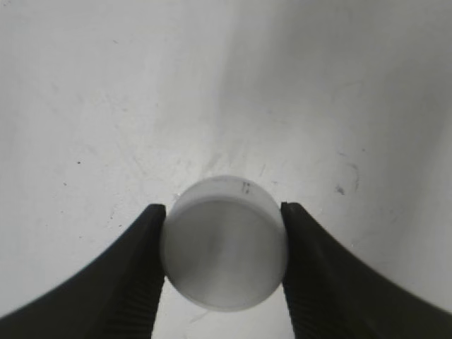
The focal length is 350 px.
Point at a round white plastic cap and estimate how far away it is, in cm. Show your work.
Pixel: (224, 244)
Edges: (220, 176), (226, 310)
Span in the image = √((226 - 220)² + (310 - 176)²) = 134 px
Real span ≈ 4.2 cm
Distance from the camera = focal length × real span / span in the image = 350 × 4.2 / 134 = 11.0 cm
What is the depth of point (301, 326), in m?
0.096
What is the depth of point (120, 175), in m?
0.200
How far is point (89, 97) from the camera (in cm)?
19.2
